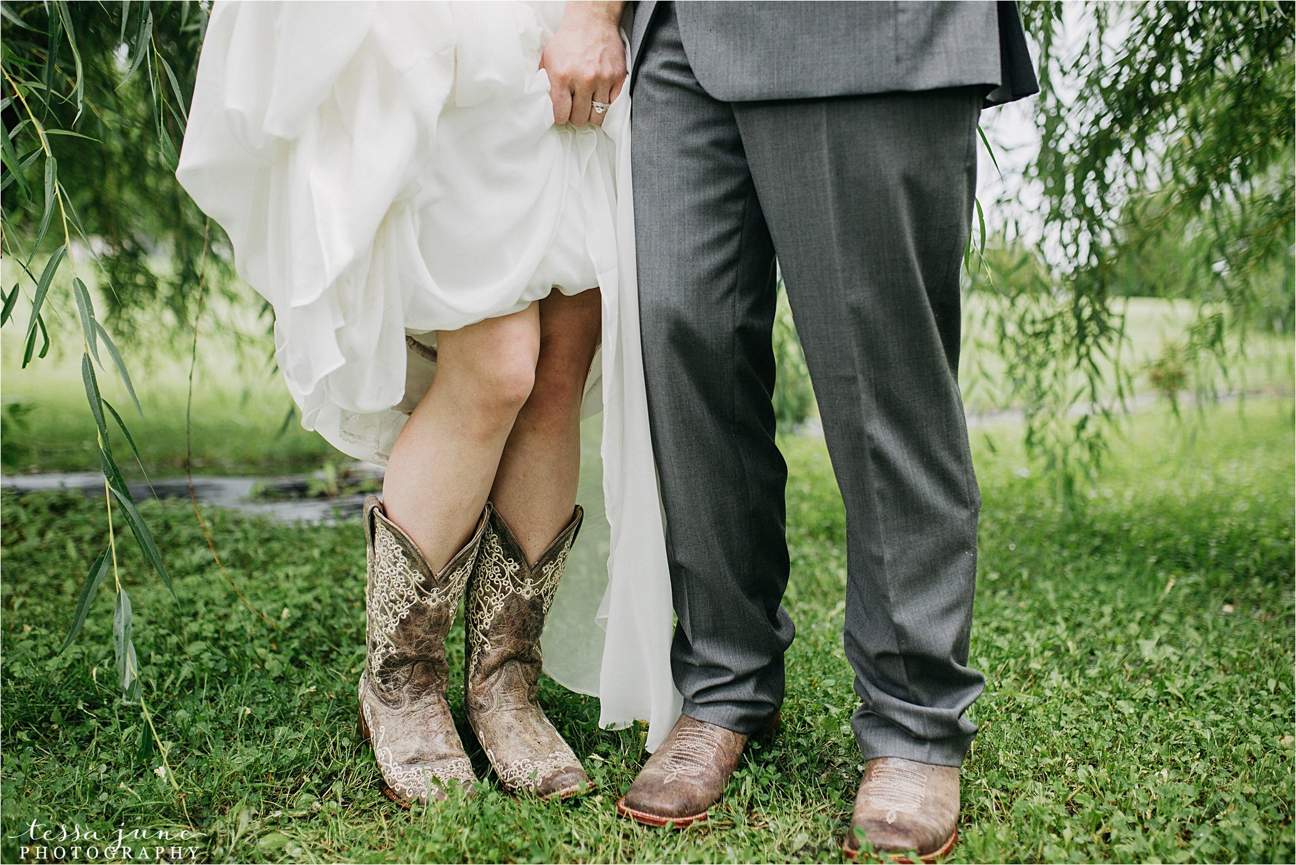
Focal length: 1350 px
**Question:** Along its longest axis, how long is the brown cowboy boot near (410, 662)?
A: 34 centimeters
B: 18 centimeters
**Answer:** A

**Question:** Quick one: depth of the brown cowboy boot near (410, 662)?
A: 85 centimeters
B: 151 centimeters
**Answer:** B

